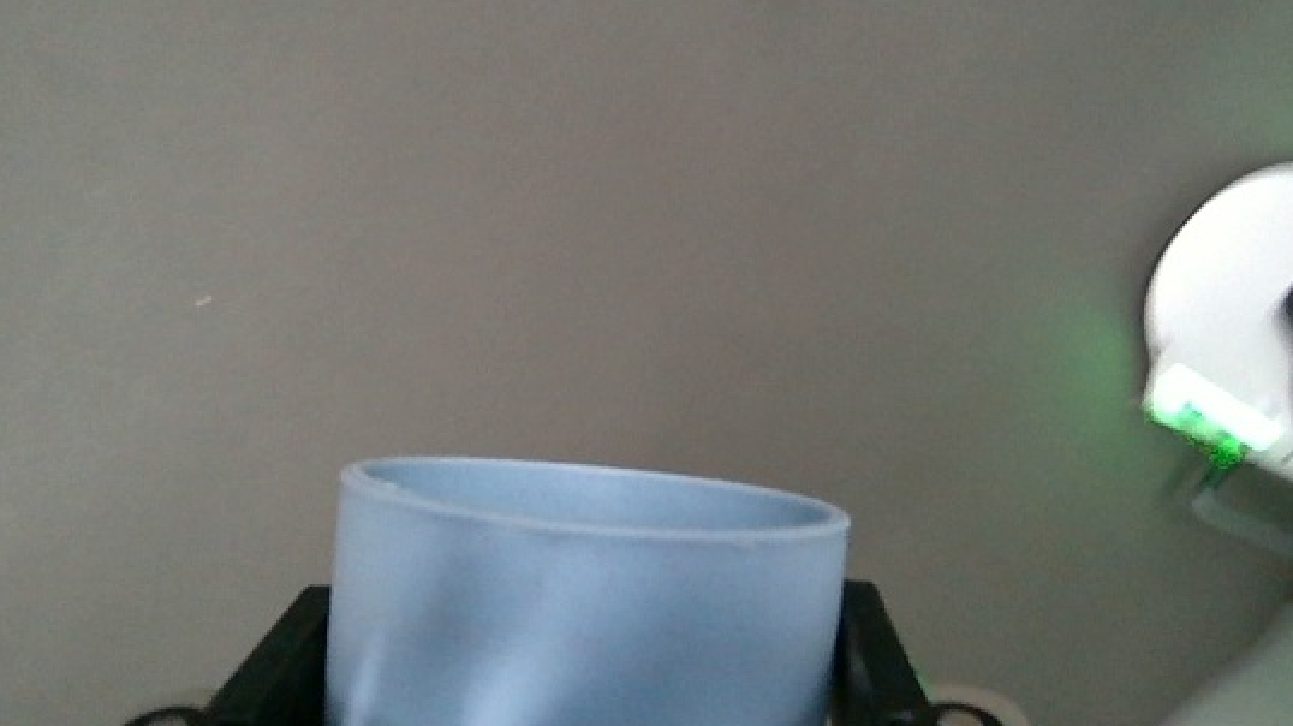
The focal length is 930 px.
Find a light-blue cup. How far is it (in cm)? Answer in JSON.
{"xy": [580, 657], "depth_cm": 10.6}
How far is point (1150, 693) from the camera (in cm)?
65.0
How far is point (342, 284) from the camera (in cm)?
52.3
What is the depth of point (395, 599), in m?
0.11
